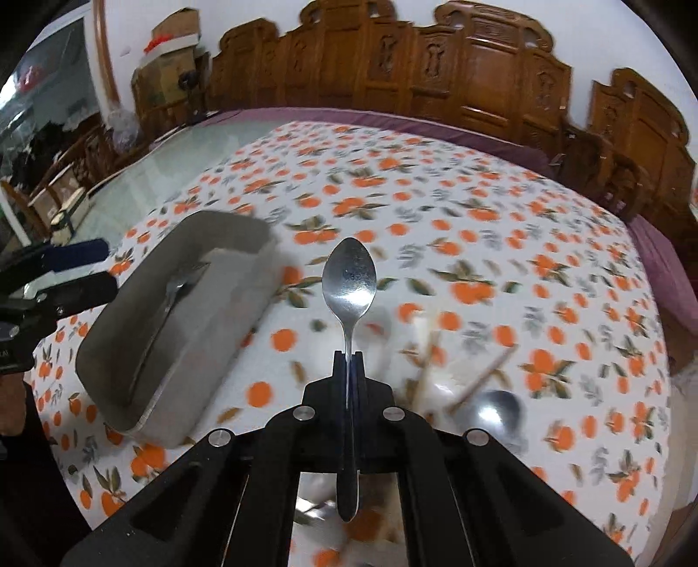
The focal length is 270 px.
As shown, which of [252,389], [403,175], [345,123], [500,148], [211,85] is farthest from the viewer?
[211,85]

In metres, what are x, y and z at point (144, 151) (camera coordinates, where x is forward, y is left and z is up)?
(1.218, 1.355, 0.955)

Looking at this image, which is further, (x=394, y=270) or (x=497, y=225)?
(x=497, y=225)

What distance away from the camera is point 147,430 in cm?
11.8

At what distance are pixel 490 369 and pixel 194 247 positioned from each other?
1.026 ft

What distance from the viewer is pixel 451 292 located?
0.233m

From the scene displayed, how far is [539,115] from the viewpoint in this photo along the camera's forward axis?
0.682 meters

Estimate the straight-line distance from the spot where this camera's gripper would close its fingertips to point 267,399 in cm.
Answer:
8.8

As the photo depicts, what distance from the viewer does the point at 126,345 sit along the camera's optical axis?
19.7 cm

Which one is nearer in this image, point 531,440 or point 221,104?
point 531,440

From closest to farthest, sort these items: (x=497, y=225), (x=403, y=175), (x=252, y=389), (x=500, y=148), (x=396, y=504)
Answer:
(x=396, y=504) → (x=252, y=389) → (x=497, y=225) → (x=403, y=175) → (x=500, y=148)

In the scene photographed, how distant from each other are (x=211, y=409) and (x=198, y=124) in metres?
1.760

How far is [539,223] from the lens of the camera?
30.2cm

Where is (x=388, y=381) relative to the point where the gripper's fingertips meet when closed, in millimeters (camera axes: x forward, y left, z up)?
(57, -28, -26)

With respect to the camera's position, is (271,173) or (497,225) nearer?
(497,225)

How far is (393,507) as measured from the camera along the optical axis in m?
0.130

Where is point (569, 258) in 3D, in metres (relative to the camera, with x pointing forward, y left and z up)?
(0.259, -0.288, 0.046)

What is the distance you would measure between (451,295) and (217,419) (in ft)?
0.729

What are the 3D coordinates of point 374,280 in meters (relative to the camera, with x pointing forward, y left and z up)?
(0.142, -0.014, 0.007)

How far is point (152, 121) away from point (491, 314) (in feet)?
6.636

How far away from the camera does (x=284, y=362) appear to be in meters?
0.199

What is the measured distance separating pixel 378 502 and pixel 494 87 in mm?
1268

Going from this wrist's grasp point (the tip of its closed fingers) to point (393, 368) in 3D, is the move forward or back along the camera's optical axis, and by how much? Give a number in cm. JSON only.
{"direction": "forward", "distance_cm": 6.3}

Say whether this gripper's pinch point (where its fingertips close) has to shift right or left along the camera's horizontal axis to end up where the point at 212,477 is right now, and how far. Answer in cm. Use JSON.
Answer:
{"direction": "left", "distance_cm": 3.5}

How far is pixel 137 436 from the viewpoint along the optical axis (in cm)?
11.2

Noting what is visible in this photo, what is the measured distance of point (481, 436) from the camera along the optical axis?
0.064m

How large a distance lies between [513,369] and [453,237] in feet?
0.521
